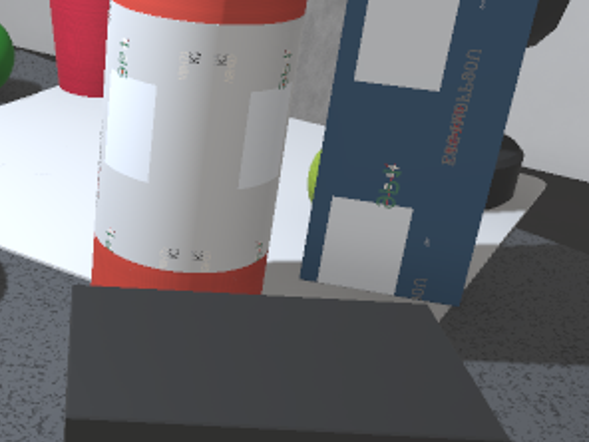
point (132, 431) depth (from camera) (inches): 12.5
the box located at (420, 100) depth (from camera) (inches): 20.7
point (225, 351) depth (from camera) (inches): 14.4
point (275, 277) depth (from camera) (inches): 22.3
